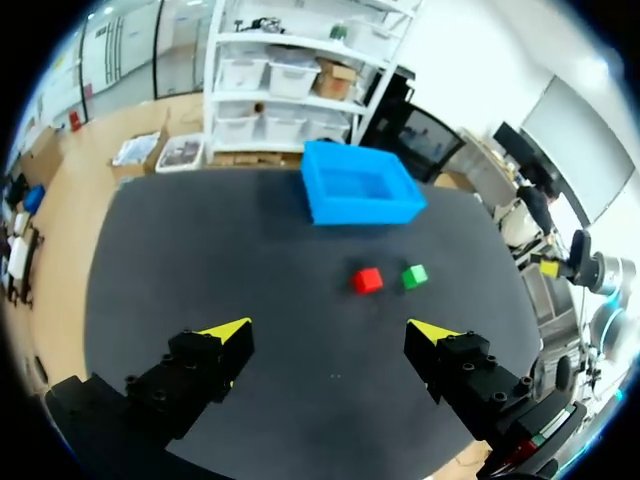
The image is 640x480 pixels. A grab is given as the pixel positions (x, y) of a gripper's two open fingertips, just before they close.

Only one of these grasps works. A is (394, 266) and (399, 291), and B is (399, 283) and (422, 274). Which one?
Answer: B

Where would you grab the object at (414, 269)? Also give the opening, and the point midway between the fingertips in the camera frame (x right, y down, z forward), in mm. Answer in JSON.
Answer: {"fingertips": [[407, 266], [413, 291]], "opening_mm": 48, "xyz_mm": [146, 62, 360]}

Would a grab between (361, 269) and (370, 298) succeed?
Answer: Yes

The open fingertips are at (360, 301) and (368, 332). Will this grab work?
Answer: No

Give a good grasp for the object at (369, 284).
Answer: [[358, 263], [374, 303]]

